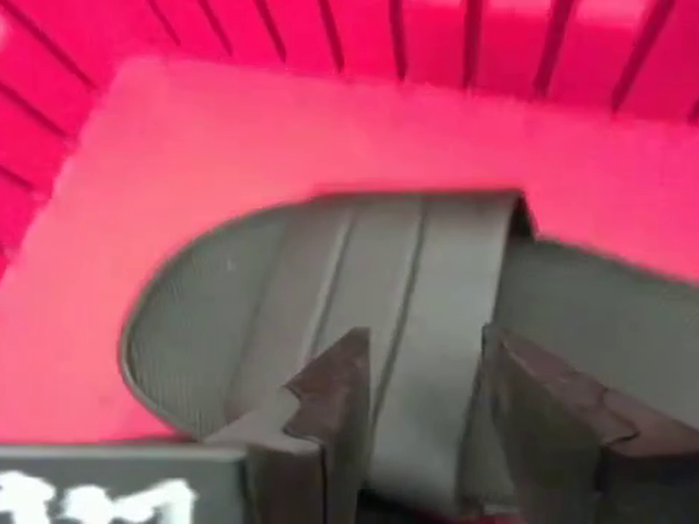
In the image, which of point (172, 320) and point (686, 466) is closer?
point (686, 466)

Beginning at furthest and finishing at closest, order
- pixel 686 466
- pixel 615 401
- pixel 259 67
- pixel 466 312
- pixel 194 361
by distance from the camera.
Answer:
pixel 259 67 → pixel 194 361 → pixel 466 312 → pixel 615 401 → pixel 686 466

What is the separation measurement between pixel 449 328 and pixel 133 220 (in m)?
0.169

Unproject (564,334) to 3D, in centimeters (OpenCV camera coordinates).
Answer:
(7.3, 2.5, 15.5)

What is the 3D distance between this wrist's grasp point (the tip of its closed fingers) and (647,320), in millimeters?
94

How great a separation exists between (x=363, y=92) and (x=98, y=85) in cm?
14.6

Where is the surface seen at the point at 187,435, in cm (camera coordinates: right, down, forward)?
(-6.0, 6.5, 17.8)

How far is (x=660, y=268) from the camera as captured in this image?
0.173 meters

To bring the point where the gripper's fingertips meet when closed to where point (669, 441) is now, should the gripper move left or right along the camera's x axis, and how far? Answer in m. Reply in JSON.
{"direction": "right", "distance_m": 0.021}

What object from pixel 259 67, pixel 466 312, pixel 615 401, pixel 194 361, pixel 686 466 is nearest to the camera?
pixel 686 466

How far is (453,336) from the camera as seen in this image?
137 millimetres

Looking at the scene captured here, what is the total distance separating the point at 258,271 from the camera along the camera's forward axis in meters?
0.193

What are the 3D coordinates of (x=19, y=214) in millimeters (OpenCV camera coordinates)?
(-159, -23, 236)

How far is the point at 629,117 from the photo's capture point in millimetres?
199

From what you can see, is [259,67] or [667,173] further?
[259,67]

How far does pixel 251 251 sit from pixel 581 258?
0.128 m

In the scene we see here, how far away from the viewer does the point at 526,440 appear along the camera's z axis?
0.079 m

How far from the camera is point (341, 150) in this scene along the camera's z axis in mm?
222

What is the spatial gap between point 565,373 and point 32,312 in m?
0.235

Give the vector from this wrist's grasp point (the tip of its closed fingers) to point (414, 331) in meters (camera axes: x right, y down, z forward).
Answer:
(0.002, 0.002, 0.032)

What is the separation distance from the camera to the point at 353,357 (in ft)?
0.277

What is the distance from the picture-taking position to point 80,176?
249 millimetres

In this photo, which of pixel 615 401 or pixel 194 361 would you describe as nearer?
pixel 615 401

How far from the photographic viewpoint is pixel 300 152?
22.6 cm

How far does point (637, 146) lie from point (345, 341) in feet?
0.567

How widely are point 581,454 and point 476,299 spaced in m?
0.079

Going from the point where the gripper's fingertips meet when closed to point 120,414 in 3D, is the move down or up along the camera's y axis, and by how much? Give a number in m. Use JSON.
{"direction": "down", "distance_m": 0.043}
